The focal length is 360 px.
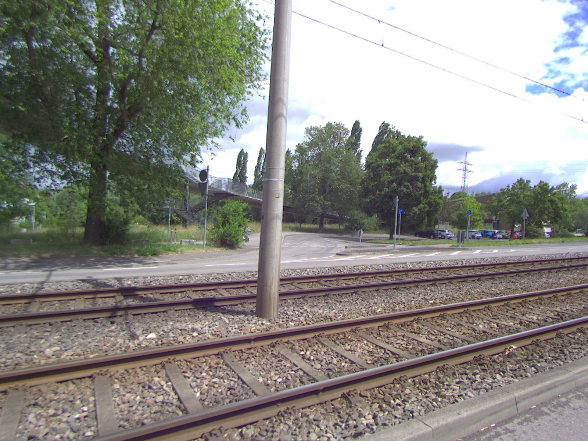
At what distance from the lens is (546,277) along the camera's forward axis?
1007 centimetres

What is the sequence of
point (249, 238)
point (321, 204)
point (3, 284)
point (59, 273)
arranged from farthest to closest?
point (321, 204) > point (249, 238) > point (59, 273) > point (3, 284)

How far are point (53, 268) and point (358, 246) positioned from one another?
1455 cm

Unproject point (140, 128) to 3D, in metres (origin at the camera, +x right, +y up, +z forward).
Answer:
(-5.32, 3.07, 12.69)

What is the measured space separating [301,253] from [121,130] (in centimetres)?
940

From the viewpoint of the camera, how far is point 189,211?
1206 inches

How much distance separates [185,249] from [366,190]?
26.7 metres

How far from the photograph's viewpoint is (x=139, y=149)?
14931 millimetres

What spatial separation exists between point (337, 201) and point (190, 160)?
35.7 metres

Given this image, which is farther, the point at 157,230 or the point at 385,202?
the point at 385,202

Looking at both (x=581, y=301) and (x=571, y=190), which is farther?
(x=571, y=190)

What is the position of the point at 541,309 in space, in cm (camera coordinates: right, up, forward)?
(469, -161, 672)

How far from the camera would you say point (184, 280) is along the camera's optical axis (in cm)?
770

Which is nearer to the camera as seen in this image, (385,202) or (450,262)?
(450,262)

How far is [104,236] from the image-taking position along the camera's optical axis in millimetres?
16724

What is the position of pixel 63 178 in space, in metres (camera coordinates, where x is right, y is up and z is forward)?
(-9.64, 1.68, 15.39)

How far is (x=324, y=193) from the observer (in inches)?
1869

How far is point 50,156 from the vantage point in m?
13.1

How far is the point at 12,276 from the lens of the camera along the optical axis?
27.2 feet

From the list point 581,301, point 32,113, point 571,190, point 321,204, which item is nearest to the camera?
point 581,301

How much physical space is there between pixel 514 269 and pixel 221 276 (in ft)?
29.6

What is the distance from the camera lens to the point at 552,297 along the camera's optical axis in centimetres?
768

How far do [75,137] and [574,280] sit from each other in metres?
15.9
